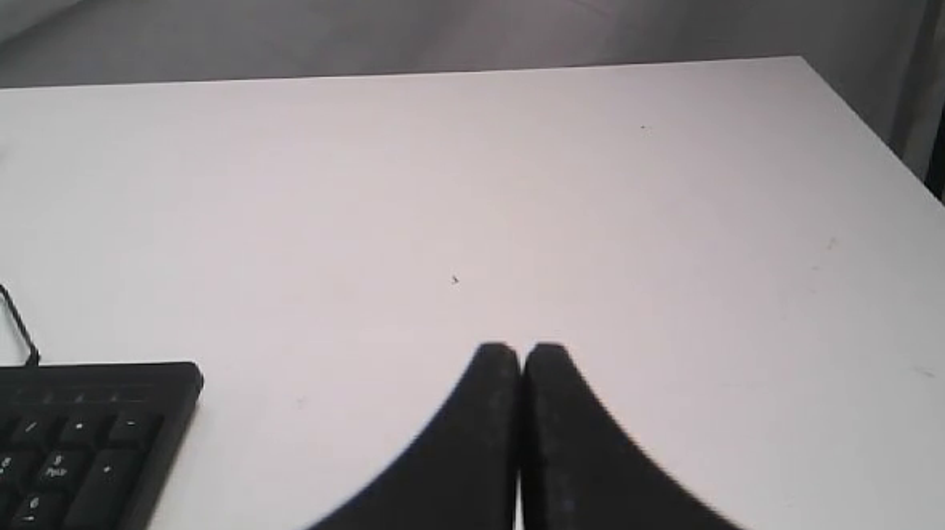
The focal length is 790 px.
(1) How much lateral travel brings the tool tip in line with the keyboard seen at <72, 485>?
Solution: left: 0.166 m
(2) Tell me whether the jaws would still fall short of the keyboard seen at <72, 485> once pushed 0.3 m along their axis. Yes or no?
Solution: no
